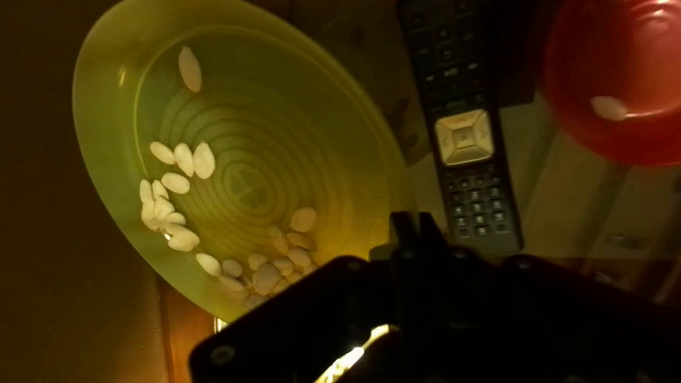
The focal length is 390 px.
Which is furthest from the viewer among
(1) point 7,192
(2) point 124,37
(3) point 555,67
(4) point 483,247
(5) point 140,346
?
(5) point 140,346

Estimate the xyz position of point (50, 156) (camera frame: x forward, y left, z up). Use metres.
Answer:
(0.382, 0.286, 0.036)

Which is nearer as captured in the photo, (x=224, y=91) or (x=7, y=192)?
(x=224, y=91)

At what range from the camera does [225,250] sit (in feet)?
0.800

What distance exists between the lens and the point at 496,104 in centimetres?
24.8

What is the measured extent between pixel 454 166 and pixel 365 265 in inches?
6.54

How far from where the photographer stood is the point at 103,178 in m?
0.221

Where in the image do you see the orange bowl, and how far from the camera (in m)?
(591,64), 0.237 m

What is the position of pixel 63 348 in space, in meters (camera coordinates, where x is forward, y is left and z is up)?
(0.422, 0.303, -0.167)

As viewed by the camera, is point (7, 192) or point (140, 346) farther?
point (140, 346)

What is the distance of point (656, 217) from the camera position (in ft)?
1.062

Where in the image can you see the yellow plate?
(303, 122)

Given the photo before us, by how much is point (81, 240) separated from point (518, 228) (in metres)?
0.427

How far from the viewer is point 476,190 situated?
0.883 ft

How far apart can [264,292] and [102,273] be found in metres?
0.303

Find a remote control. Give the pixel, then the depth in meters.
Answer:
(463, 136), 0.257 meters

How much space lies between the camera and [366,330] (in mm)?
124

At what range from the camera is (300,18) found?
1.010 feet

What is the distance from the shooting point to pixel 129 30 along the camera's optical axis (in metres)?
0.171

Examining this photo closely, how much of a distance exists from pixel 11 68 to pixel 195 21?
30.1 cm
